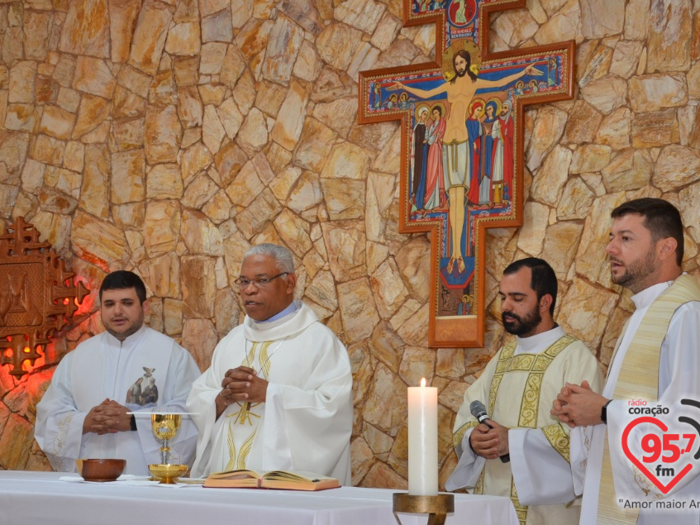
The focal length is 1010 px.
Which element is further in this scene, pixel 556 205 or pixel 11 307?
pixel 11 307

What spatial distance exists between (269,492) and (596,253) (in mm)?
2851

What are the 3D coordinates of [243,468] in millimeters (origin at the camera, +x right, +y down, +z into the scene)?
(-583, 1125, 5494)

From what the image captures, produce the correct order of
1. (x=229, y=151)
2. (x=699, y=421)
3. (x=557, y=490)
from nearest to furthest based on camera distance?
(x=699, y=421) < (x=557, y=490) < (x=229, y=151)

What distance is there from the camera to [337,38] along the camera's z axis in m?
6.90

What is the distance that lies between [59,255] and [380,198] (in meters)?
2.67

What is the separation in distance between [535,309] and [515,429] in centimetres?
69

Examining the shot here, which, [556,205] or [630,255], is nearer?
[630,255]

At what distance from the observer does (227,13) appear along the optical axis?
7.38 metres

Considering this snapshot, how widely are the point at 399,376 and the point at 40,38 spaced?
4.12m

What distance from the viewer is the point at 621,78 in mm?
5932

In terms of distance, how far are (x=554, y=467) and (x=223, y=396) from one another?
1751 millimetres

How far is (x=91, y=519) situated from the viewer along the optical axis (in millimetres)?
3702

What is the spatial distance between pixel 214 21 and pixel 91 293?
224cm

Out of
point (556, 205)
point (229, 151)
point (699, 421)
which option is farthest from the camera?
point (229, 151)

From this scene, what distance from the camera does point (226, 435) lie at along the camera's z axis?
5599mm

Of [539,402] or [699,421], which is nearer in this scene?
[699,421]

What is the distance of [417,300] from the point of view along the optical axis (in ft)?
20.9

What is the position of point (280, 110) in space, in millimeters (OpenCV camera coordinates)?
(-488, -1069, 7069)

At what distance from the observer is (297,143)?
697 cm

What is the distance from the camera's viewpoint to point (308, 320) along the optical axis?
5909mm

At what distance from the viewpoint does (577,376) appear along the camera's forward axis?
517cm

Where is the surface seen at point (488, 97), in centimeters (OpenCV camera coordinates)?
(86, -102, 623)
